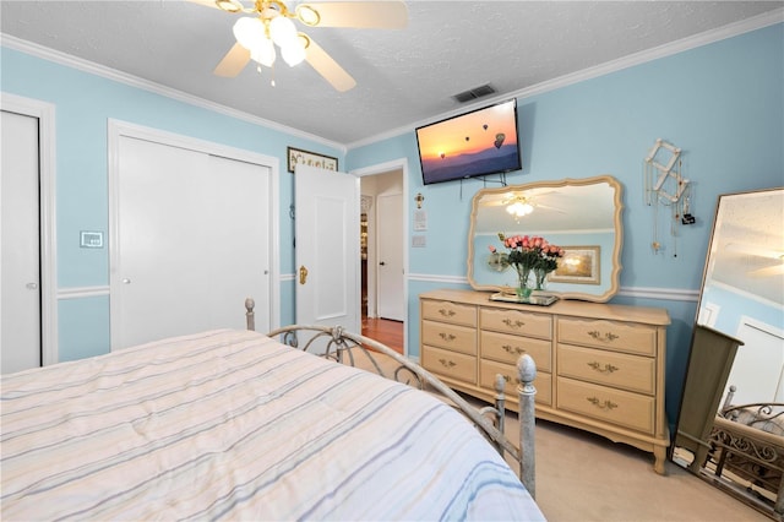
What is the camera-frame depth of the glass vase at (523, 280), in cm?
239.8
